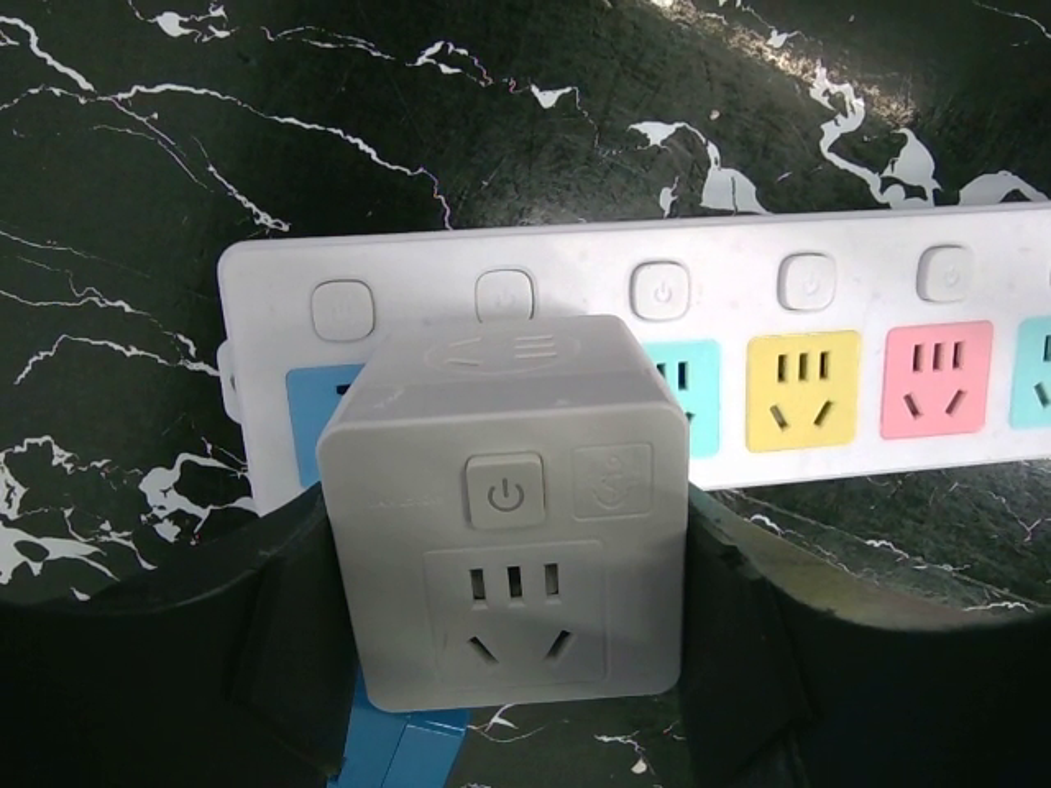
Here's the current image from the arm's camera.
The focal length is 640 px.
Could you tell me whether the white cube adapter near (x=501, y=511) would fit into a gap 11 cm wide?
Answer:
yep
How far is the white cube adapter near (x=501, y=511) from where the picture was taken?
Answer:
Roughly 102 mm.
